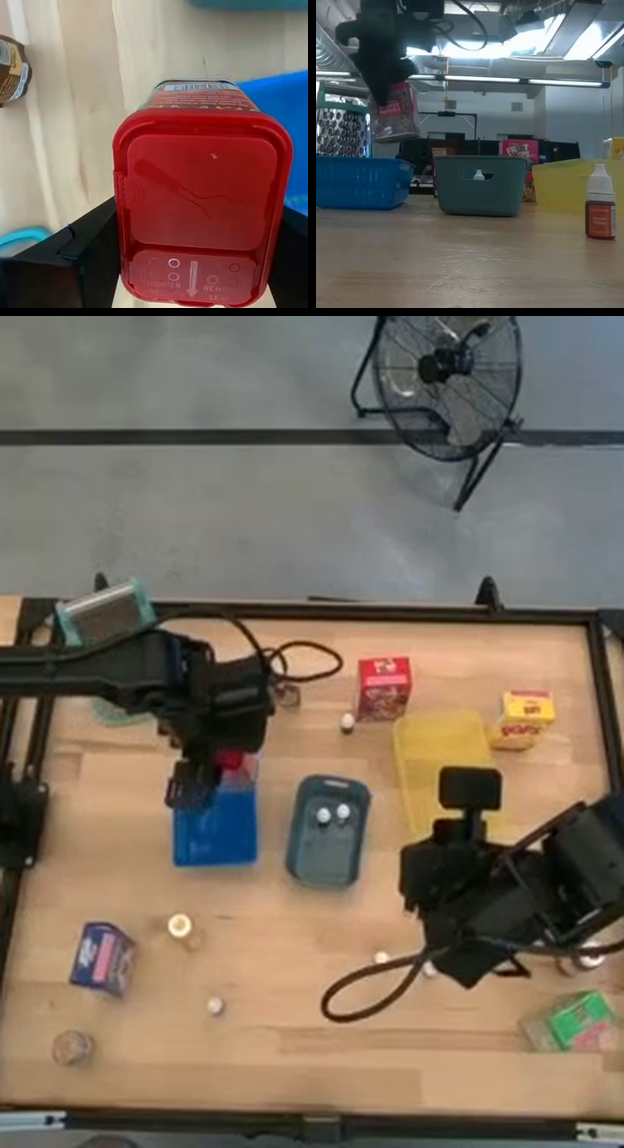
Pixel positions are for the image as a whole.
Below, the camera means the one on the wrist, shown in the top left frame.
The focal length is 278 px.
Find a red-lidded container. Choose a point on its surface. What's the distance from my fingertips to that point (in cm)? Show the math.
Where the fingertips would meet: at (188, 205), depth ≈ 11.0 cm
Red-lidded container: at (202, 217), depth ≈ 7.7 cm
Forward = object depth - fingertip depth = 7.7 - 11.0 = -3.3 cm
Right of the fingertips ≈ 0.1 cm
Down from the fingertips ≈ -0.2 cm
Straight-line distance = √(forward² + right² + down²) = √((-3.3)² + 0.1² + (-0.2)²) = 3.3 cm
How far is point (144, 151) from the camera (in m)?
0.072
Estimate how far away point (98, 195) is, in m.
0.271
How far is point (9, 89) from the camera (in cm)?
23.6
